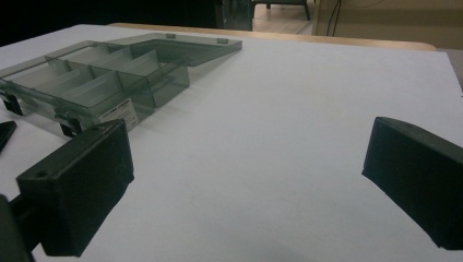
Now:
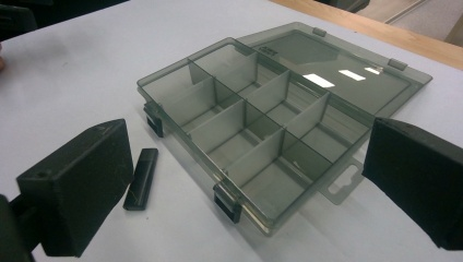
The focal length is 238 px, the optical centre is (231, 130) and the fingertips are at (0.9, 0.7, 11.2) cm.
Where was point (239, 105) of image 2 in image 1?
[85, 68]
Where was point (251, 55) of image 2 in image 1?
[100, 45]
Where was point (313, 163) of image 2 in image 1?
[135, 82]
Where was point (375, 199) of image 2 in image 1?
[197, 105]
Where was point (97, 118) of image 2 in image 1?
out of view
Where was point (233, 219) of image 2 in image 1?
[72, 134]
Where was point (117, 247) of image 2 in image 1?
out of view
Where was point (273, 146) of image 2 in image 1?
[115, 86]
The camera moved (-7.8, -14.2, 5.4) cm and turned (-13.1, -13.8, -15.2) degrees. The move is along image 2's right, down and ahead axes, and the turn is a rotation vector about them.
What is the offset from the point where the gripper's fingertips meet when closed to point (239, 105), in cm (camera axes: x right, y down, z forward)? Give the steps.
Match in image 1: (85, 68)
Lens distortion: small
Corrected for the turn = (85, 68) rotated by (13.1, 13.8, 15.2) degrees = (172, -14)
Shift in y = -14 - 105 = -119 px
Pixels from centre = -14 - 130 = -144 px
Depth = (focal length * move down - pixels from centre * move ahead) / shift = (238 * (-14.2) - (-144) * 5.4) / (-119) = (-3379.6 - (-777.6)) / (-119) = -2602 / (-119) = 21.9 cm
Right of the camera = (x - centre x) * depth / focal length = (239 - 231) * 21.9 / 238 = 0.7 cm
Down from the camera = (y - centre y) * depth / focal length = (105 - 130) * 21.9 / 238 = -2.3 cm
From the fingertips = (right, down, depth) - fingertips = (0.7, -2.3, 21.9) - (0.9, 0.7, 11.2) = (-0.2, -3.0, 10.7) cm
Is that point where the fingertips would close? no
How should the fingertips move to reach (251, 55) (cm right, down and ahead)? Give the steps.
Match in image 1: (100, 45)
Lens distortion: small
Corrected for the turn = (100, 45) rotated by (13.1, 13.8, 15.2) degrees = (189, -38)
Shift in y = -38 - 55 = -93 px
Pixels from centre = -38 - 130 = -168 px
Depth = (focal length * move down - pixels from centre * move ahead) / shift = (238 * (-14.2) - (-168) * 5.4) / (-93) = (-3379.6 - (-907.2)) / (-93) = -2472.4 / (-93) = 26.6 cm
Right of the camera = (x - centre x) * depth / focal length = (251 - 231) * 26.6 / 238 = 2.2 cm
Down from the camera = (y - centre y) * depth / focal length = (55 - 130) * 26.6 / 238 = -8.4 cm
From the fingertips = (right, down, depth) - fingertips = (2.2, -8.4, 26.6) - (0.9, 0.7, 11.2) = (1.3, -9.1, 15.4) cm
Is that point where the fingertips would close? no
